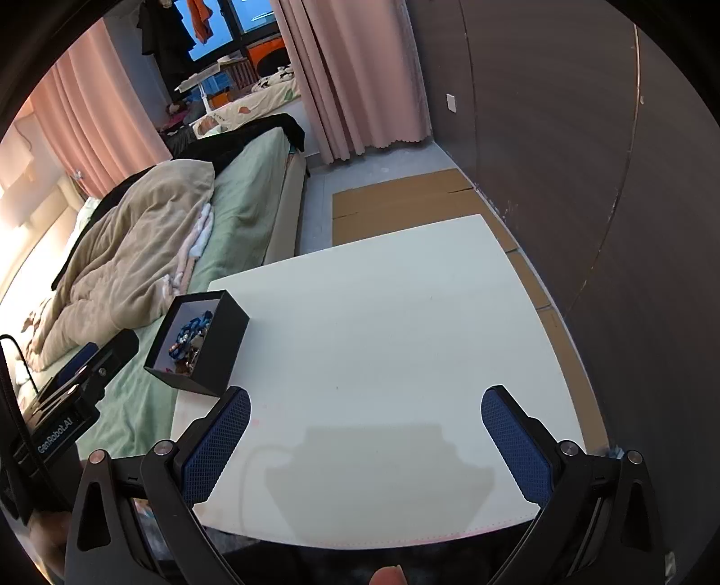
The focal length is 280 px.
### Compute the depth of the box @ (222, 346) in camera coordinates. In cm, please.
29.4 centimetres

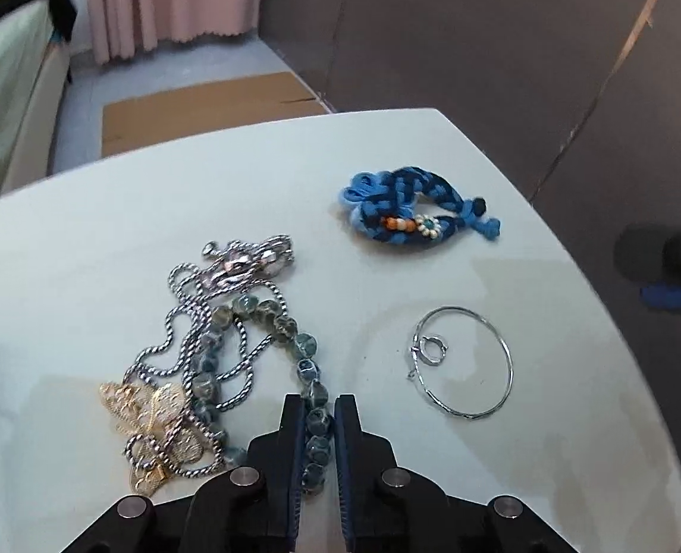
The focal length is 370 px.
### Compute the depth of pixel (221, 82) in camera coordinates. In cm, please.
110.5 centimetres

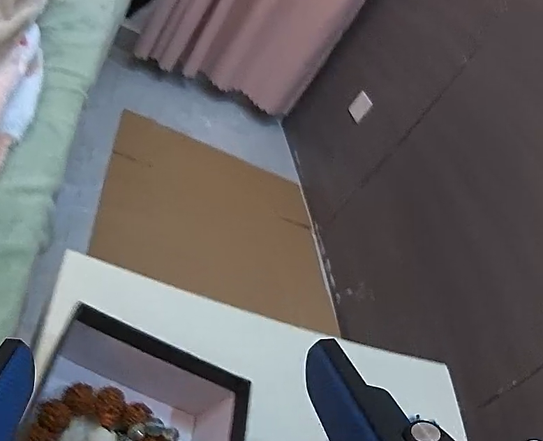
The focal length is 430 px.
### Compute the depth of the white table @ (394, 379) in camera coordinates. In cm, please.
41.0 centimetres

